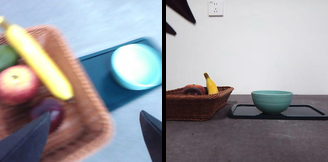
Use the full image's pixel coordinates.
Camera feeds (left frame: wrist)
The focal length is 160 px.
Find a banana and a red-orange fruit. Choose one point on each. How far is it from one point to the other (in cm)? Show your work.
Banana: pixel (38, 61), depth ≈ 33.2 cm
Red-orange fruit: pixel (15, 84), depth ≈ 27.2 cm
Difference across the image ≈ 4.9 cm
Depth difference = 33.2 - 27.2 = 6.0 cm
Total distance = sqrt(difference across the image^2 + depth difference^2) = sqrt(4.9^2 + 6.0^2) = 7.7 cm
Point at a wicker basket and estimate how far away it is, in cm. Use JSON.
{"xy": [93, 108], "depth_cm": 30.2}
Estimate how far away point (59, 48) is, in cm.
36.3
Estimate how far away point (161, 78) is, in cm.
45.0
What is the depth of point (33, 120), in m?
0.106
